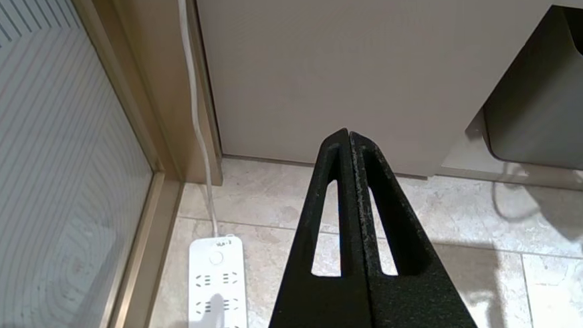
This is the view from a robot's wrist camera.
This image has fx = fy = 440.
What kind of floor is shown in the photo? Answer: The floor is covered in light beige, stone-look tiles.
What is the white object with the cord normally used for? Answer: Plugging in electrical devices
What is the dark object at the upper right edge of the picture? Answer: It is a dark, open-topped container that looks like a bin.
Which one's nearer, pixel (182, 75) or pixel (471, 178)? Answer: pixel (182, 75)
In terms of depth, which comes first from the camera: pixel (489, 180) or the white power strip @ (215, 304)? Answer: the white power strip @ (215, 304)
